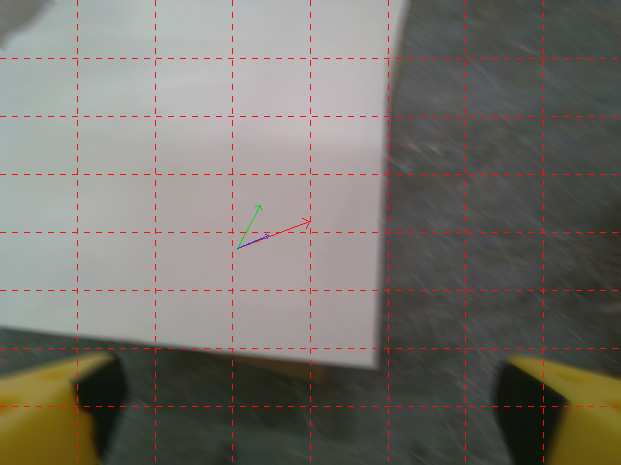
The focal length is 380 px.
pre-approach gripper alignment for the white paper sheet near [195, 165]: Left 0.04 m, then up 0.03 m
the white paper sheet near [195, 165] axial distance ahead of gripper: 0.07 m
